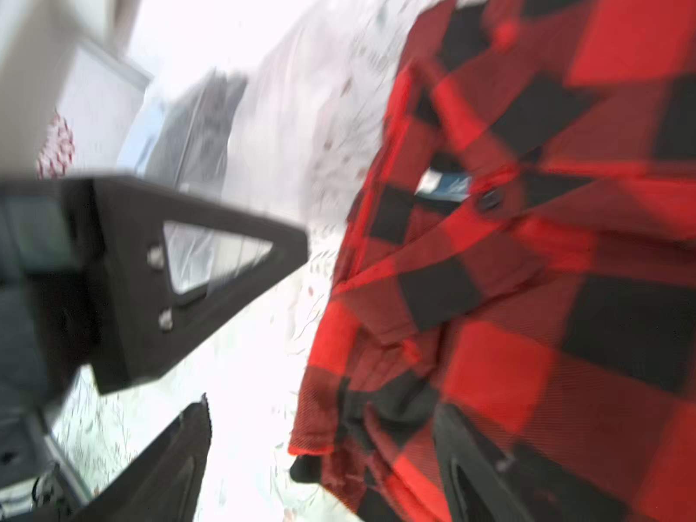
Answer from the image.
### Were the photo reflected across its horizontal midline, where would the shirt @ (538, 309) end up, right or left? Return JSON.
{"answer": "right"}

### To put the dark button @ (489, 202) dead centre, is aiming the camera a bit more to the right the correct fix? Return JSON.
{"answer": "yes"}

